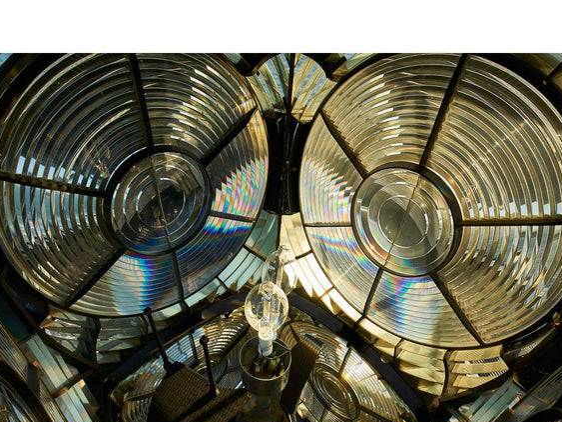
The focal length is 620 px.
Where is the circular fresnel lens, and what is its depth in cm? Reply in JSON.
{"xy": [445, 199], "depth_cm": 202.0}
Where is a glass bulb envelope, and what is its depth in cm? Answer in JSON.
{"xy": [266, 312], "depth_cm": 190.6}
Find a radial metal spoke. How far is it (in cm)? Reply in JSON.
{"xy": [524, 221], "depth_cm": 190.2}
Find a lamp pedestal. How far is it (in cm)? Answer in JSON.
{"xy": [264, 387], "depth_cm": 197.0}
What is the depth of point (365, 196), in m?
2.105
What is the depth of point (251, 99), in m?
1.998
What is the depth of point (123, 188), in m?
2.057
